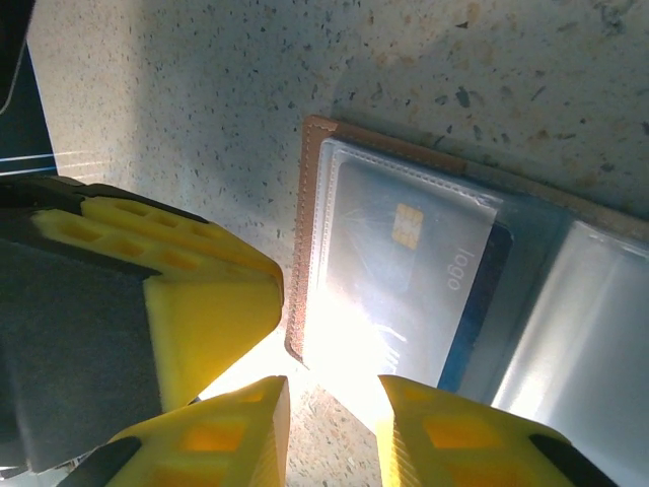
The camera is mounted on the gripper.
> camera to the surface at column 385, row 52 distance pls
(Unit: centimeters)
I'd say 10.9 centimeters.
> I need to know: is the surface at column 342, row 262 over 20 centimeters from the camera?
No
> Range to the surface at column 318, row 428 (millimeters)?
I'd estimate 191 millimeters.
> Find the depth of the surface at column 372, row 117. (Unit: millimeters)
118 millimeters from the camera.
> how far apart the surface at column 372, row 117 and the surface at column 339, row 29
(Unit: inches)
Roughly 1.1 inches in a straight line.
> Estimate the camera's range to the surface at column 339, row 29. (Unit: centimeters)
Around 11.9 centimeters.
